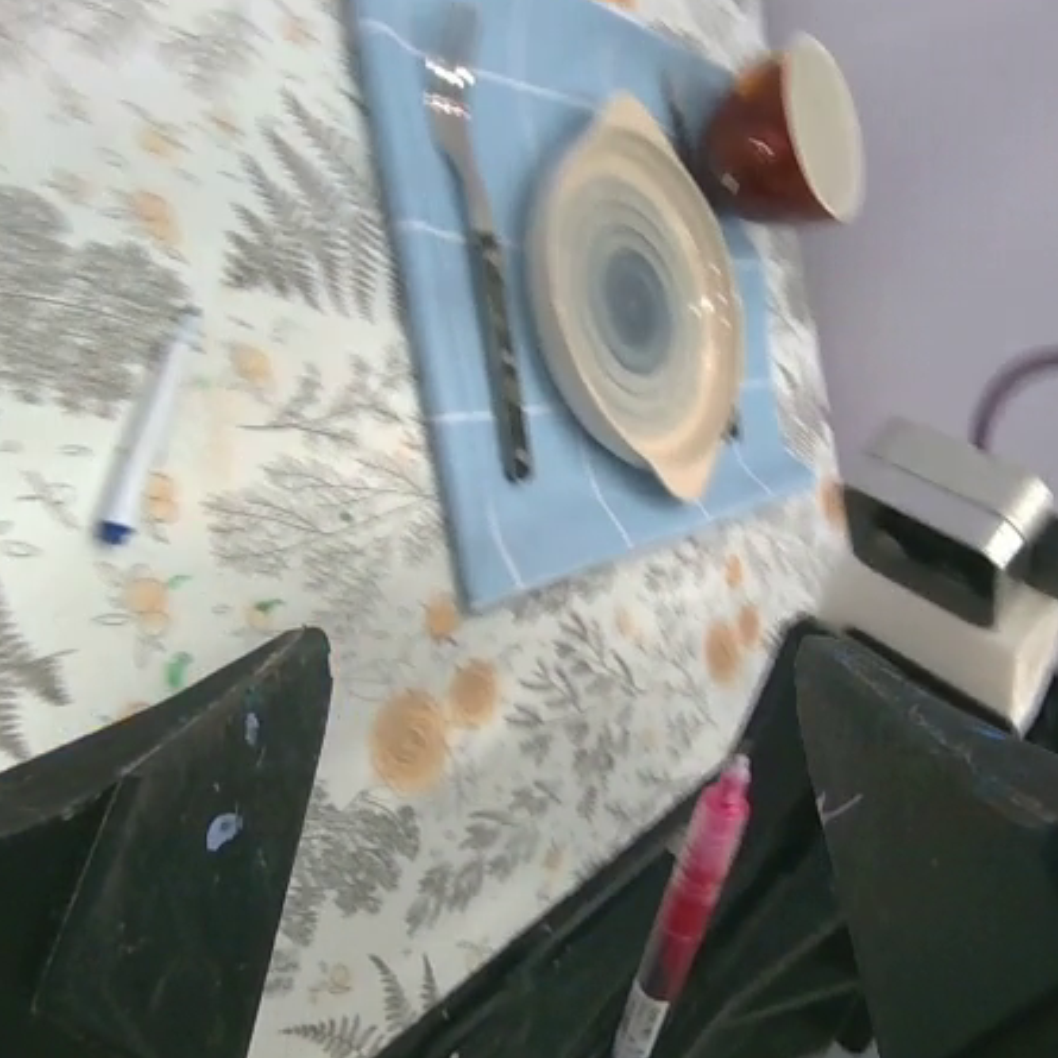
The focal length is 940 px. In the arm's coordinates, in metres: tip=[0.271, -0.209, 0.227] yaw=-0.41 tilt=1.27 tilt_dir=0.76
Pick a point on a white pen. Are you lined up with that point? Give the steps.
White pen: at (148, 429)
Spot straight below the gripper: (33, 685)
Error right in the picture ≈ 0.024 m
Error up in the picture ≈ 0.083 m
Picture right, in the arm's axes = (cos(yaw), sin(yaw)) = (cos(-0.41), sin(-0.41)) = (0.917, -0.399)
Picture up, in the arm's axes = (-sin(yaw), cos(yaw)) = (0.399, 0.917)
Move = error right × picture right + error up × picture up = 0.024 × (0.917, -0.399) + 0.083 × (0.399, 0.917) = (0.055, 0.067) m
New position = tip + move = (0.271, -0.209) + (0.055, 0.067) = (0.326, -0.142) m
Length of the move = √(0.055² + 0.067²) = 0.087 m
Lined up (within 0.02 m)? 0.087 ≥ 0.02, so no
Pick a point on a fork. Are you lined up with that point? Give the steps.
Fork: at (481, 227)
Spot straight below the gripper: (33, 685)
Error right in the picture ≈ 0.162 m
Error up in the picture ≈ 0.214 m
Picture right, in the arm's axes = (cos(yaw), sin(yaw)) = (cos(-0.41), sin(-0.41)) = (0.917, -0.399)
Picture up, in the arm's axes = (-sin(yaw), cos(yaw)) = (0.399, 0.917)
Move = error right × picture right + error up × picture up = 0.162 × (0.917, -0.399) + 0.214 × (0.399, 0.917) = (0.234, 0.132) m
New position = tip + move = (0.271, -0.209) + (0.234, 0.132) = (0.505, -0.077) m
Length of the move = √(0.234² + 0.132²) = 0.269 m
Lined up (within 0.02 m)? 0.269 ≥ 0.02, so no
